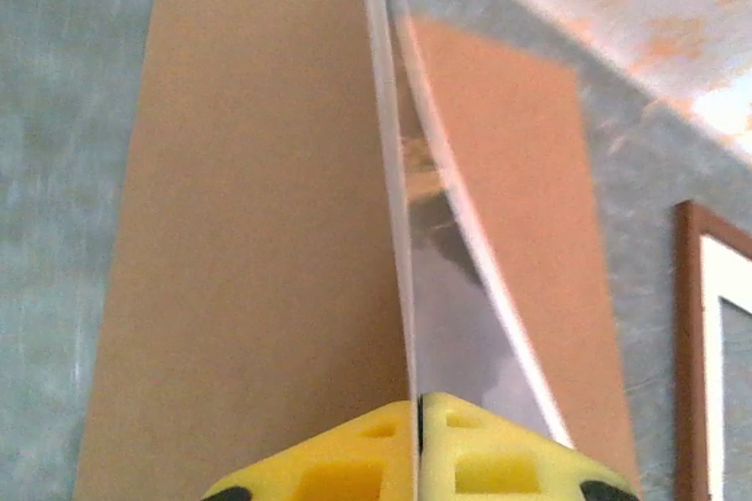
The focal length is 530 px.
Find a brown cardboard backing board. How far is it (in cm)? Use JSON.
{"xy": [250, 328], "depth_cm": 24.8}
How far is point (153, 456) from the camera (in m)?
0.213
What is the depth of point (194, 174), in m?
0.259
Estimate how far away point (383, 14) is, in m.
0.360
